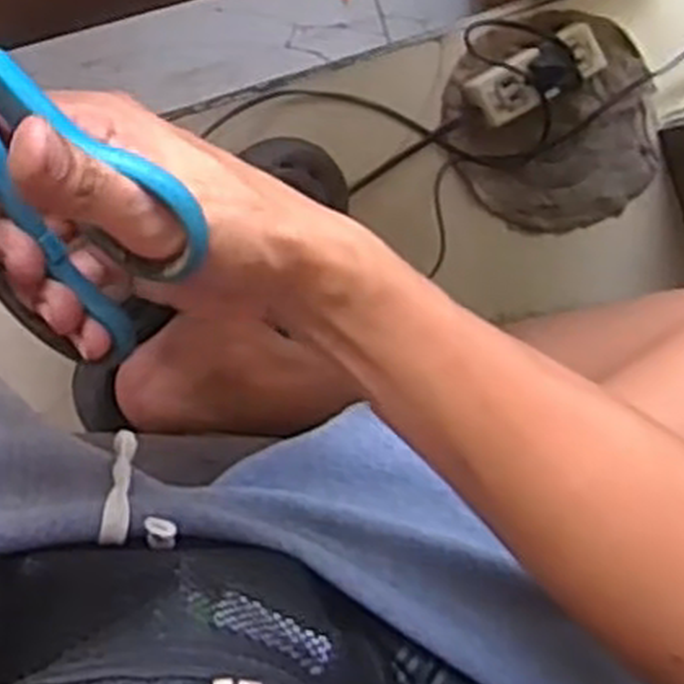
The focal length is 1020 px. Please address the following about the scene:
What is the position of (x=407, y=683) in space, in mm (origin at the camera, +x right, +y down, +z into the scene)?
(27, 149, 487)

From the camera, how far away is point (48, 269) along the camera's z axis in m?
0.34

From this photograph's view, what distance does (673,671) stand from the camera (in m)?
0.38

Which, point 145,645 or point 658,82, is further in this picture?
point 658,82

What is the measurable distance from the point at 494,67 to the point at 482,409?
1.787 ft

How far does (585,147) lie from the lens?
88.5 cm

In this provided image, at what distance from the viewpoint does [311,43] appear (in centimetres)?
99.1

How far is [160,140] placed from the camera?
340mm

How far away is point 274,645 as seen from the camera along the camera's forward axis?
1.414 feet

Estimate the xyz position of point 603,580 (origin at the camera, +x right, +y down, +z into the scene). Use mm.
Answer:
(88, 80, 378)

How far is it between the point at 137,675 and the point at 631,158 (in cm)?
66.2

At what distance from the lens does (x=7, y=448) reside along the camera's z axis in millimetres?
482

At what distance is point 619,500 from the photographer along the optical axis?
1.214 feet

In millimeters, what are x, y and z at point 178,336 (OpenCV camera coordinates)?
(-111, -5, 687)

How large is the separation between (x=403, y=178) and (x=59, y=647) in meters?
0.53

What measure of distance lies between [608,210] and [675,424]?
0.40 m

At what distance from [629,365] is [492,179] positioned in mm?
340

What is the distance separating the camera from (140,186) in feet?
1.00

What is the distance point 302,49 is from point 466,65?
207 mm
